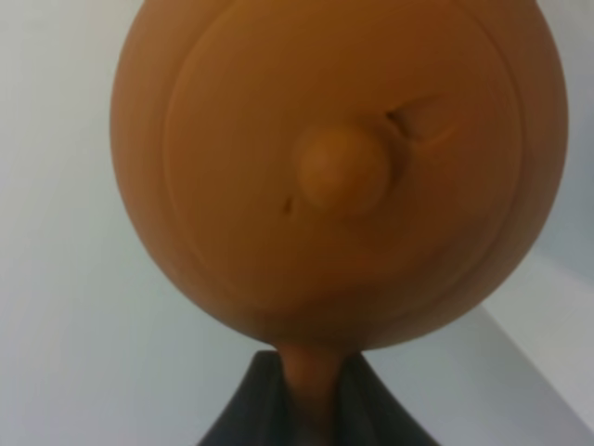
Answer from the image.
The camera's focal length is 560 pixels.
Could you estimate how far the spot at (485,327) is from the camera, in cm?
25.8 centimetres
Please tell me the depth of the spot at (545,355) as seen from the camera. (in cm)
25.6 centimetres
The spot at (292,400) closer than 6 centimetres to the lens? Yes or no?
no
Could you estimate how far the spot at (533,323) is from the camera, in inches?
9.9 inches
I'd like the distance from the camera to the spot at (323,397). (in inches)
4.0 inches
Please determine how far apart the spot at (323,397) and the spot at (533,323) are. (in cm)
18.0 centimetres
